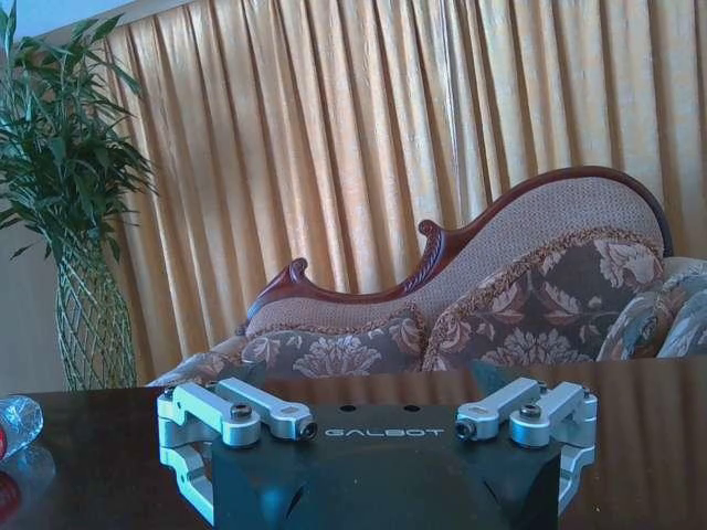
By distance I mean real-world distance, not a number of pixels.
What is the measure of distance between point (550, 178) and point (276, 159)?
1413 millimetres

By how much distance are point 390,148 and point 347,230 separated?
0.476 m

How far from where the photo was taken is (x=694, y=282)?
1.155 m

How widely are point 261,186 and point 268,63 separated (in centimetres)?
65.0

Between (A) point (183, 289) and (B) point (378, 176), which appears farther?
(A) point (183, 289)

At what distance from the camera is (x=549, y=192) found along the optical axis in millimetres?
1531

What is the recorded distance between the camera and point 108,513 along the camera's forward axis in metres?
0.357

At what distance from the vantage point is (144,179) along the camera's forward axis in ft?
7.249

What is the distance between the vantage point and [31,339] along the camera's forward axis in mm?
2506

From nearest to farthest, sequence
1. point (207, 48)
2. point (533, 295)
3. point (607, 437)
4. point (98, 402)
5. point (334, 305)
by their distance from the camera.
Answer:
point (607, 437), point (98, 402), point (533, 295), point (334, 305), point (207, 48)

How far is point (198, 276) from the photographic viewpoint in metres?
2.555

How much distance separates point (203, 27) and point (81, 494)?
255.3cm

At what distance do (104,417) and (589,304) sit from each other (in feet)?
4.118

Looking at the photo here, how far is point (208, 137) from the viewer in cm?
243.9

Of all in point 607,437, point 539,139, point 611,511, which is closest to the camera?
point 611,511

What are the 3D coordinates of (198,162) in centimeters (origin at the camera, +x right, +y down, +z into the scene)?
(-86.4, -60.6, 247.4)

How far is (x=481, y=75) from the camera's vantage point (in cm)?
205.5

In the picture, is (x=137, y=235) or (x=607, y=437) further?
(x=137, y=235)

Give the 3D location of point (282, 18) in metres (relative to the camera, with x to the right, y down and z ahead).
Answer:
(-0.348, -1.312, 2.246)

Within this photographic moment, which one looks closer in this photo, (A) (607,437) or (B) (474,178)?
(A) (607,437)

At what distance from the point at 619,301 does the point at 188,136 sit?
2266 millimetres

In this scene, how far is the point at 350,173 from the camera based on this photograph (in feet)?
7.388

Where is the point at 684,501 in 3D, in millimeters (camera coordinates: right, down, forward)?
(219, 153, 280)
